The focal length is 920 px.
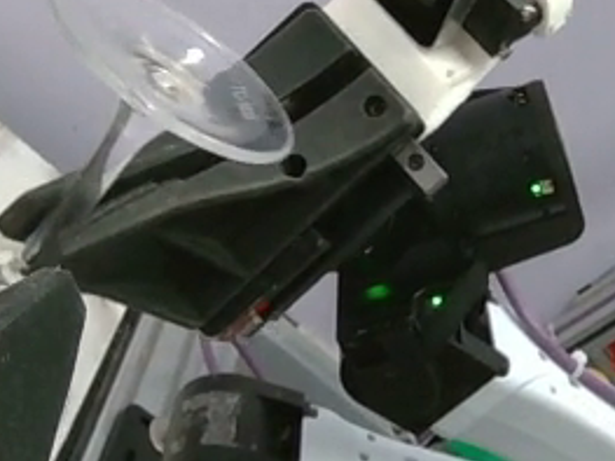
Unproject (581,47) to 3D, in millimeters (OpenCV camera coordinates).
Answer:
(208, -139, 675)

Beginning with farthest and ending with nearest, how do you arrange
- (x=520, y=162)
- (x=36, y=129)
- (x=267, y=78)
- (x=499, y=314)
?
1. (x=36, y=129)
2. (x=499, y=314)
3. (x=520, y=162)
4. (x=267, y=78)

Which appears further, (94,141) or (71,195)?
(94,141)

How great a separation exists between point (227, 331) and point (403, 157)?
8.1cm

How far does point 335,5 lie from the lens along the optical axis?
1.054ft

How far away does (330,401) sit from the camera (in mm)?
822

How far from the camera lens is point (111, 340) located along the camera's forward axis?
26.40 inches

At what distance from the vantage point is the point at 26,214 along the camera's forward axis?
24.2cm

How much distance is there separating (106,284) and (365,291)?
0.523 ft

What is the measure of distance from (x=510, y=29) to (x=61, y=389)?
0.666 feet

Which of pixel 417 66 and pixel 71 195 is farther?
pixel 417 66

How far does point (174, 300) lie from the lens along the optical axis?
0.959ft

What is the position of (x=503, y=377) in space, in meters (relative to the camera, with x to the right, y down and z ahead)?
(0.092, 0.069, 0.427)

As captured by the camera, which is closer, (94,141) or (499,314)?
(499,314)

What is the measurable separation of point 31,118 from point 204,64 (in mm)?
546

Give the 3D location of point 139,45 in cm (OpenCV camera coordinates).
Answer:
(-4.2, -4.7, 23.4)

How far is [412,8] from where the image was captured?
306 millimetres

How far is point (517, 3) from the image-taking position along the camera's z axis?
289mm

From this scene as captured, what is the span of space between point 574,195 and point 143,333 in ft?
1.368

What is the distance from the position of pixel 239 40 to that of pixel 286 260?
0.434 meters

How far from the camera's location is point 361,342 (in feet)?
1.312

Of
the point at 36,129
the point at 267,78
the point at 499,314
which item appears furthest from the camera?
the point at 36,129

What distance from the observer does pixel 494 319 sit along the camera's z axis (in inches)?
17.44
